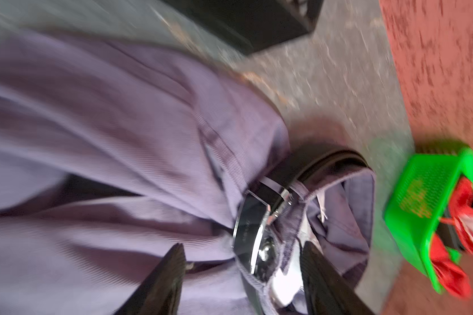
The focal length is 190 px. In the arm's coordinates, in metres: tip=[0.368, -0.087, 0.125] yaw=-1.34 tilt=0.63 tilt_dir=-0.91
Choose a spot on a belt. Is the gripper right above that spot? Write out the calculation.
Belt: pixel (266, 200)
Going straight down, the gripper lands at: (190, 189)
Error right in the picture ≈ 0.070 m
Error up in the picture ≈ -0.023 m
Picture right, in the arm's axes = (cos(yaw), sin(yaw)) = (cos(-1.34), sin(-1.34)) = (0.229, -0.973)
Picture up, in the arm's axes = (-sin(yaw), cos(yaw)) = (0.973, 0.229)
Move = error right × picture right + error up × picture up = 0.070 × (0.229, -0.973) + (-0.023) × (0.973, 0.229) = (-0.006, -0.073) m
Target = tip + move = (0.368, -0.087) + (-0.006, -0.073) = (0.362, -0.160) m
Distance to move = √((-0.006)² + (-0.073)²) = 0.073 m
Lined up (within 0.02 m)? 0.073 ≥ 0.02, so no
